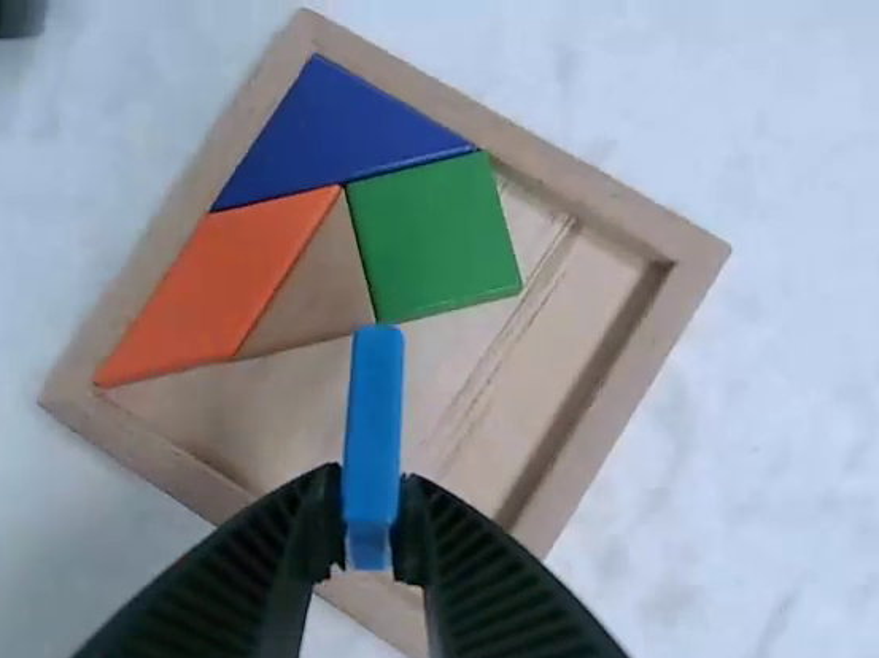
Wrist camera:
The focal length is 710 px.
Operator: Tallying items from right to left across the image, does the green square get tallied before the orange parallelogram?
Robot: yes
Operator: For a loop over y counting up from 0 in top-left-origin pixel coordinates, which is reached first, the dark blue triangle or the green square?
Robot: the dark blue triangle
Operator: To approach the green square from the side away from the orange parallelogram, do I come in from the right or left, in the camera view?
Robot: right
